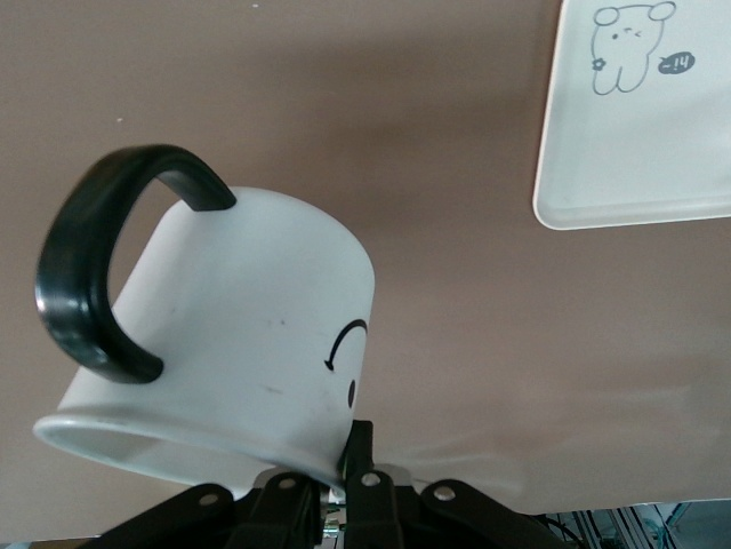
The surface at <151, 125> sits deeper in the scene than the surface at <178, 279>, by 0.24 m.
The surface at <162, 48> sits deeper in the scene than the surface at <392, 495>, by 0.22 m.
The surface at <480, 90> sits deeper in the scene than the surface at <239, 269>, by 0.23 m.
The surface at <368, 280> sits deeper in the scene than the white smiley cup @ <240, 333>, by 0.05 m.
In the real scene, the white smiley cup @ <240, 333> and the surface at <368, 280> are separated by 0.06 m, point to point.
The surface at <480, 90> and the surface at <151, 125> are 0.27 m apart.
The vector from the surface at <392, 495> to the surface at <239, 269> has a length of 0.07 m.
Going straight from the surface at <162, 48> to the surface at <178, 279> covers 0.29 m.
